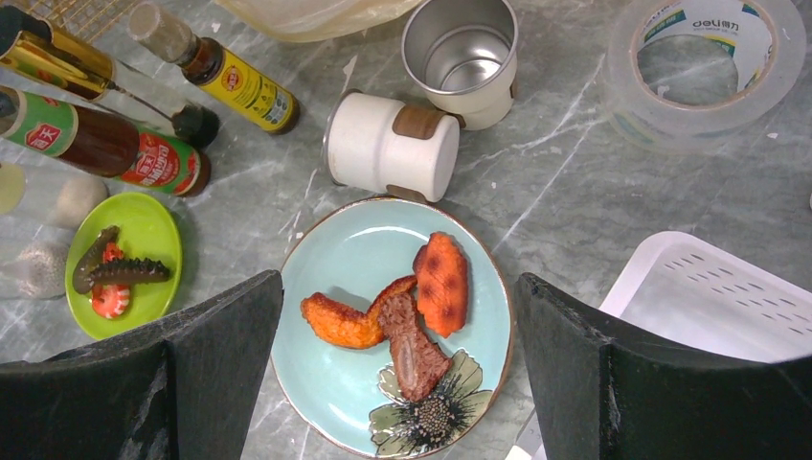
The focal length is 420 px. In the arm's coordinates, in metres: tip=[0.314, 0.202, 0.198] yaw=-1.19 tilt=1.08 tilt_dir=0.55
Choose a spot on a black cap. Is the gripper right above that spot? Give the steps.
Black cap: pixel (26, 21)
Where the gripper would land: (479, 293)
Error right in the picture ≈ -0.262 m
Error up in the picture ≈ 0.173 m
Picture right, in the arm's axes = (cos(yaw), sin(yaw)) = (cos(-1.19), sin(-1.19)) = (0.372, -0.928)
Picture up, in the arm's axes = (-sin(yaw), cos(yaw)) = (0.928, 0.372)
Move = error right × picture right + error up × picture up = -0.262 × (0.372, -0.928) + 0.173 × (0.928, 0.372) = (0.063, 0.307) m
Goal = tip + move = (0.314, 0.202) + (0.063, 0.307) = (0.377, 0.509) m
Distance to move = √(0.063² + 0.307²) = 0.313 m
Lined up (within 0.02 m)? 0.313 ≥ 0.02, so no
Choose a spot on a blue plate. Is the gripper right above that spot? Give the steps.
Blue plate: pixel (353, 253)
Where the gripper would land: (479, 293)
Error right in the picture ≈ -0.105 m
Error up in the picture ≈ 0.034 m
Picture right, in the arm's axes = (cos(yaw), sin(yaw)) = (cos(-1.19), sin(-1.19)) = (0.372, -0.928)
Picture up, in the arm's axes = (-sin(yaw), cos(yaw)) = (0.928, 0.372)
Move = error right × picture right + error up × picture up = -0.105 × (0.372, -0.928) + 0.034 × (0.928, 0.372) = (-0.008, 0.110) m
Goal = tip + move = (0.314, 0.202) + (-0.008, 0.110) = (0.306, 0.312) m
Distance to move = √((-0.008)² + 0.110²) = 0.110 m
Lined up (within 0.02 m)? 0.110 ≥ 0.02, so no
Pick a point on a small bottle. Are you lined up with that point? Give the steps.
Small bottle: pixel (218, 72)
Where the gripper would land: (479, 293)
Error right in the picture ≈ -0.171 m
Error up in the picture ≈ 0.160 m
Picture right, in the arm's axes = (cos(yaw), sin(yaw)) = (cos(-1.19), sin(-1.19)) = (0.372, -0.928)
Picture up, in the arm's axes = (-sin(yaw), cos(yaw)) = (0.928, 0.372)
Move = error right × picture right + error up × picture up = -0.171 × (0.372, -0.928) + 0.160 × (0.928, 0.372) = (0.085, 0.218) m
Goal = tip + move = (0.314, 0.202) + (0.085, 0.218) = (0.399, 0.420) m
Distance to move = √(0.085² + 0.218²) = 0.234 m
Lined up (within 0.02 m)? 0.234 ≥ 0.02, so no
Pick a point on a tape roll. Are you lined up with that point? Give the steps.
Tape roll: pixel (756, 29)
Where the gripper would land: (479, 293)
Error right in the picture ≈ 0.188 m
Error up in the picture ≈ 0.165 m
Picture right, in the arm's axes = (cos(yaw), sin(yaw)) = (cos(-1.19), sin(-1.19)) = (0.372, -0.928)
Picture up, in the arm's axes = (-sin(yaw), cos(yaw)) = (0.928, 0.372)
Move = error right × picture right + error up × picture up = 0.188 × (0.372, -0.928) + 0.165 × (0.928, 0.372) = (0.223, -0.113) m
Goal = tip + move = (0.314, 0.202) + (0.223, -0.113) = (0.537, 0.089) m
Distance to move = √(0.223² + (-0.113)²) = 0.250 m
Lined up (within 0.02 m)? 0.250 ≥ 0.02, so no
